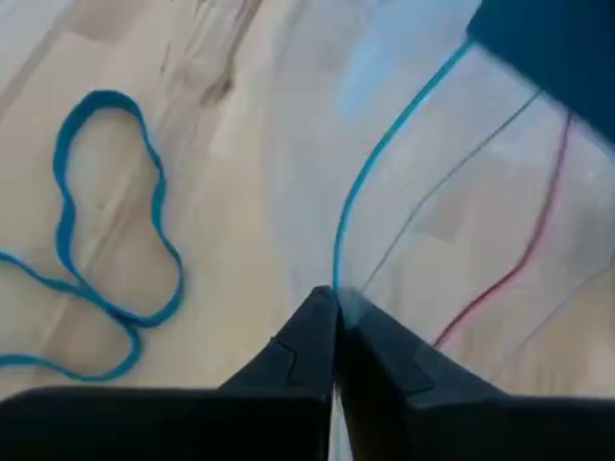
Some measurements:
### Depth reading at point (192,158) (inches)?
10.8 inches

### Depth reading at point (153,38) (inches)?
12.1 inches

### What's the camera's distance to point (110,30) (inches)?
12.1 inches

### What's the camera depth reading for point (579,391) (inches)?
9.6 inches

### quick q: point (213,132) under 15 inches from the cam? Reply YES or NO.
YES

